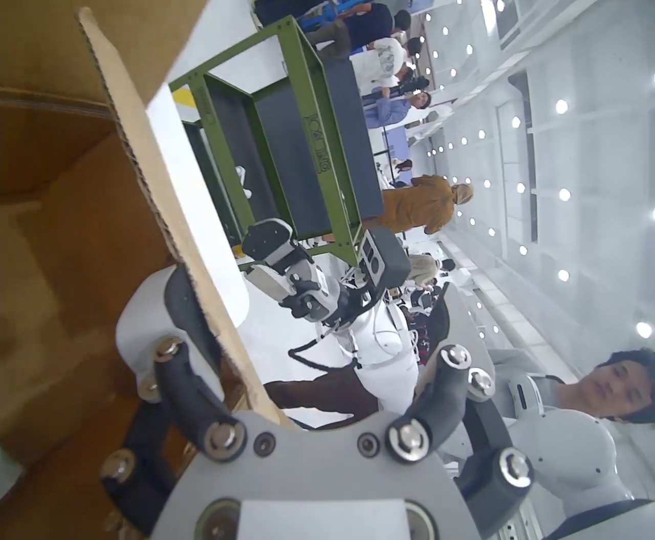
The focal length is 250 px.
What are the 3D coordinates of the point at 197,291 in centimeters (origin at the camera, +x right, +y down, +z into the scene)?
(-5.1, 0.8, 10.1)

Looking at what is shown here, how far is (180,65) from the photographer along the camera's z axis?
1.248 meters

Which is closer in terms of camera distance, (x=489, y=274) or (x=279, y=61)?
(x=279, y=61)

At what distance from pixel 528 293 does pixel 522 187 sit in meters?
2.116

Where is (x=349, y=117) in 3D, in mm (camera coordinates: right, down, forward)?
(143, -738, 1156)

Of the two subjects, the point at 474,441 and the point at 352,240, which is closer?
the point at 474,441

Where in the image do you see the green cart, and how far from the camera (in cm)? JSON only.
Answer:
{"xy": [286, 134], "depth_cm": 105.5}

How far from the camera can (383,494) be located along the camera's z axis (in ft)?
0.158

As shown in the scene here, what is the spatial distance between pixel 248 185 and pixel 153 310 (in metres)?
0.988

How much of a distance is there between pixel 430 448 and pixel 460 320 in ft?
0.176

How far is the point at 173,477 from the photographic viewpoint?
6.6 centimetres

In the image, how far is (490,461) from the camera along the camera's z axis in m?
0.061

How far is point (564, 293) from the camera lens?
13.408 ft

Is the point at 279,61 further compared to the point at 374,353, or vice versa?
the point at 279,61

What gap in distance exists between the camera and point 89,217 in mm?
177

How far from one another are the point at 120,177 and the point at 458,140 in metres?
7.411

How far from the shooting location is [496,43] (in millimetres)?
3644

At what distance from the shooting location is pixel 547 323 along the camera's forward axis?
4.398 m
